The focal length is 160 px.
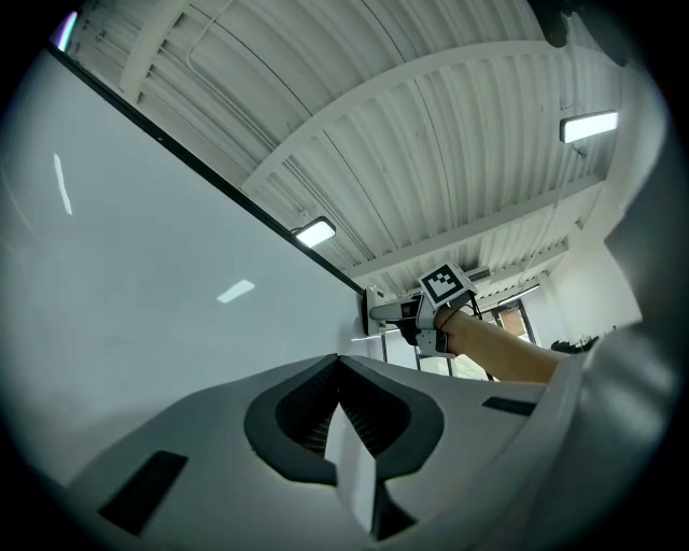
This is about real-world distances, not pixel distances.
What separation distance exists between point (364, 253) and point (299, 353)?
2110mm

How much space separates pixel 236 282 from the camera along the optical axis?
0.176 meters

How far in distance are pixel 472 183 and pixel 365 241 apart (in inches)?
54.38

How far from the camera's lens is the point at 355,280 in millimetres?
2485

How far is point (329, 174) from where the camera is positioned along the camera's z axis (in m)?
1.325

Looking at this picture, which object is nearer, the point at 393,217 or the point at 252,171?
the point at 252,171

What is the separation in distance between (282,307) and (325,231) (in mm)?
1148

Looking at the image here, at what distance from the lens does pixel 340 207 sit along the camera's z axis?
162.1 cm

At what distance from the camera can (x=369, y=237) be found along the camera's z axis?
6.542 ft

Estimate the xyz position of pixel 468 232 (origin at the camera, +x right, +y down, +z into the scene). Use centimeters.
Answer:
(156.8, -46.9, 169.0)

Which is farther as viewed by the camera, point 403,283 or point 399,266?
point 403,283

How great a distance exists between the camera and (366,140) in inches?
42.31

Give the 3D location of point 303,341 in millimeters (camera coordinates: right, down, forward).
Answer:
(-56, 103, 225)

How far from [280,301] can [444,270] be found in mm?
268

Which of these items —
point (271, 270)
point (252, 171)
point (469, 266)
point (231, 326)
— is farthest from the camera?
point (469, 266)

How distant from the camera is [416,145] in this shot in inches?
42.45

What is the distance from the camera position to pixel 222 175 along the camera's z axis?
47.99 inches

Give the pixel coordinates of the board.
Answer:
(130,291)
